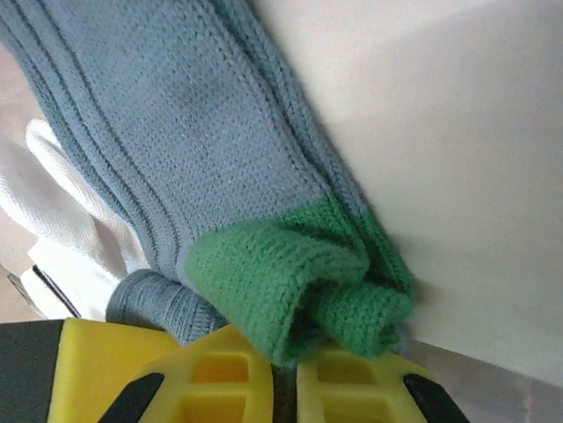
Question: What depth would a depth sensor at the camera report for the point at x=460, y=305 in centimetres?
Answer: 6.5

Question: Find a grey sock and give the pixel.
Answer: x=176, y=115

